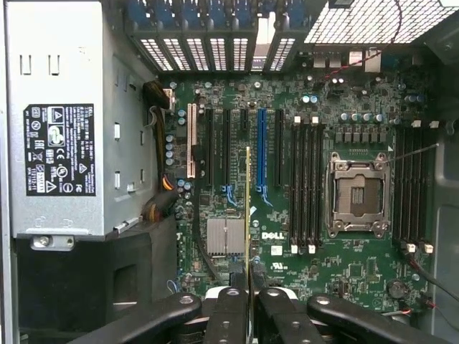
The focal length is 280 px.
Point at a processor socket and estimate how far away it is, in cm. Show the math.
Pixel: (357, 184)
Endpoints: (358, 161), (358, 231)
Size in pixels = 231 - 161 = 70 px
Real size ≈ 8.3 cm
Depth = focal length × real size / size in pixels = 280 × 8.3 / 70 = 33.2 cm
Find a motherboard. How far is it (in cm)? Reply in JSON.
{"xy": [340, 186], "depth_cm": 33.4}
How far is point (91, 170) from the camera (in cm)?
19.6
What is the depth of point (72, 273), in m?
0.198
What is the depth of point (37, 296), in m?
0.199
